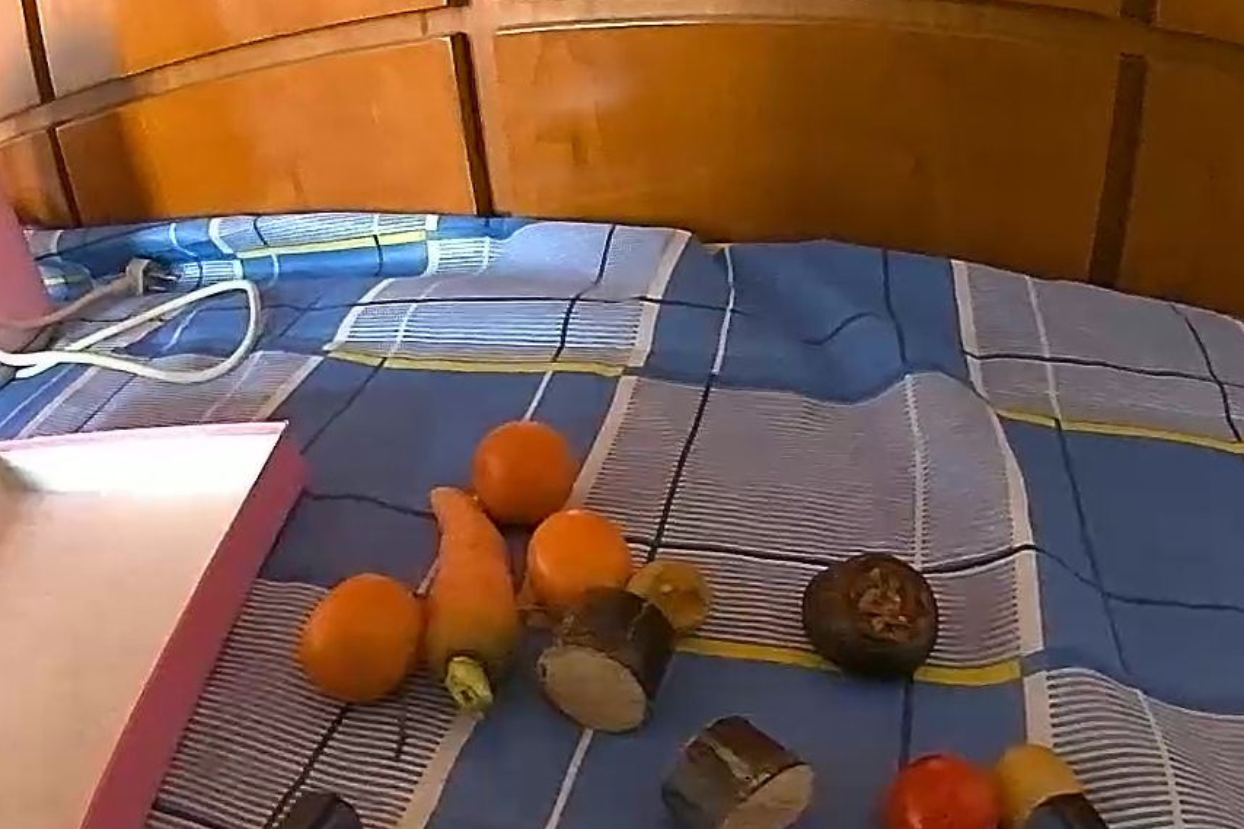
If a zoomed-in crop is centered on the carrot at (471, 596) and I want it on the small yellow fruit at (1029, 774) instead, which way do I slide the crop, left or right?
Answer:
right
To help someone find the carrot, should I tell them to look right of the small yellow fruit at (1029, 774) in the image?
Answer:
no
